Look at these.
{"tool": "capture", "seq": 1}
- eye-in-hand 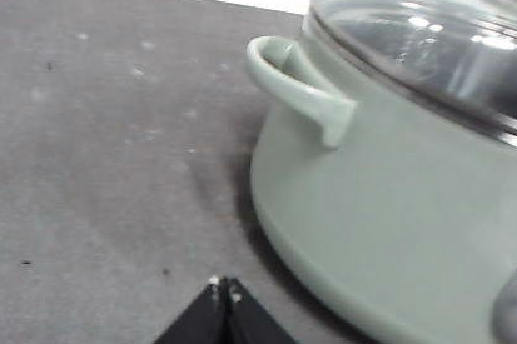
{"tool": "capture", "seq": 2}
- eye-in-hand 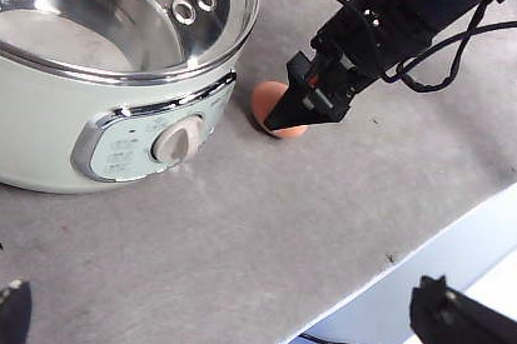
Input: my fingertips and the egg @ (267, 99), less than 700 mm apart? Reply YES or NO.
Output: YES
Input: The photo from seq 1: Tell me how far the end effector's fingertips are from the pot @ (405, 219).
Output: approx 143 mm
